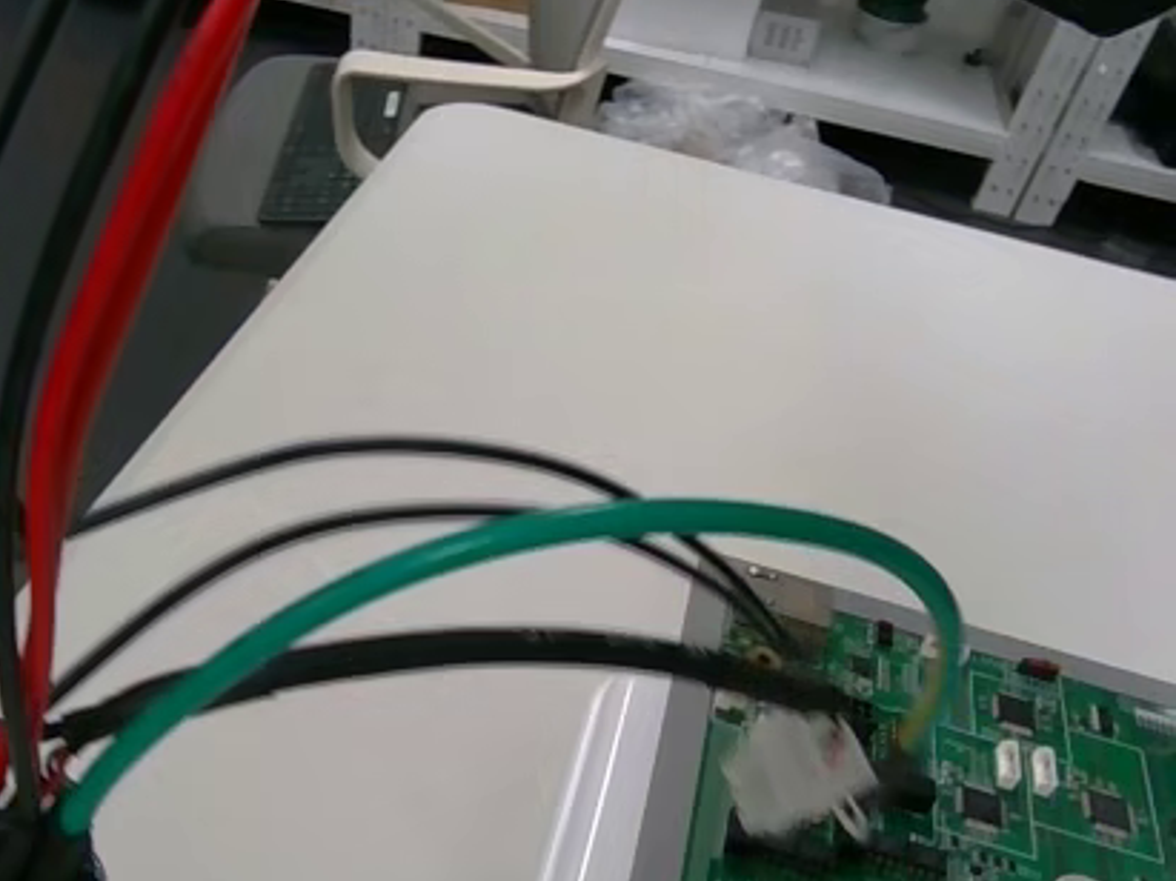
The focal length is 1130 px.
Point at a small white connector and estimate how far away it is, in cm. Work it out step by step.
Location: (805, 779)
Edge pixels: (722, 772), (876, 776)
Size in the image = sqrt((876 - 722)^2 + (776 - 772)^2) = 154 px
Actual size: about 4.0 cm
Depth = focal length * actual size / size in the image = 1130 * 4.0 / 154 = 29.4 cm
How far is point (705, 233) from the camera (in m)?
0.797
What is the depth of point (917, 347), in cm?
71.5
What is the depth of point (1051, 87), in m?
2.354
